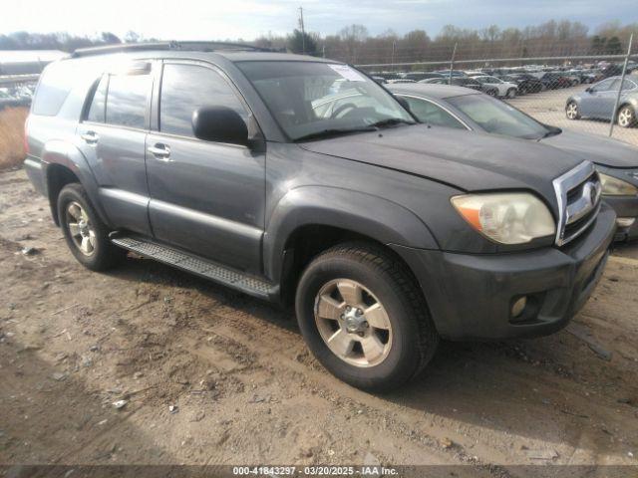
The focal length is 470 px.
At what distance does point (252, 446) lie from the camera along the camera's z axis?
2330mm

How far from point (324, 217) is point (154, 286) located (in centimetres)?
229

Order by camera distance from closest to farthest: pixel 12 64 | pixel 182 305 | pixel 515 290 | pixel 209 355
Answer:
pixel 515 290 < pixel 209 355 < pixel 182 305 < pixel 12 64

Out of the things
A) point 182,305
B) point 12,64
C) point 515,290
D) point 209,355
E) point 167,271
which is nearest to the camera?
point 515,290

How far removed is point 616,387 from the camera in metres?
2.67

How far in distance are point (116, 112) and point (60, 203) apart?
1272 mm

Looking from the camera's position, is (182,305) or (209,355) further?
(182,305)

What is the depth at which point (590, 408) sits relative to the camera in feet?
8.24

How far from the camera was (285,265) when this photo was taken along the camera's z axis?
282cm

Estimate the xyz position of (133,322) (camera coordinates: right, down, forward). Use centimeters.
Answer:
(-142, 63, 356)

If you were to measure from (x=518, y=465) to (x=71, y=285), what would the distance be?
385cm

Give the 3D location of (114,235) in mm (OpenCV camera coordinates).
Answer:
(-1782, -30, 4066)

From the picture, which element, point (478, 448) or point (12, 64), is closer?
point (478, 448)

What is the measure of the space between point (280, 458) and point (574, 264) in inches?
66.8

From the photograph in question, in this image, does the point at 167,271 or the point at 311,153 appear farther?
the point at 167,271

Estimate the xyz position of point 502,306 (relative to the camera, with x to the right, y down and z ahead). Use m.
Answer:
(0.86, 0.31, 2.19)

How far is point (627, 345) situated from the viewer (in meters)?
3.08

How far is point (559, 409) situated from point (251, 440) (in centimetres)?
165

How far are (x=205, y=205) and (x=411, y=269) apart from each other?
1522mm

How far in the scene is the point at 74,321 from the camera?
361 centimetres

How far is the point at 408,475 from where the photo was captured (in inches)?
84.5

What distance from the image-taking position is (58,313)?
3740mm

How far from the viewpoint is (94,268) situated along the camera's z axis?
4.44m
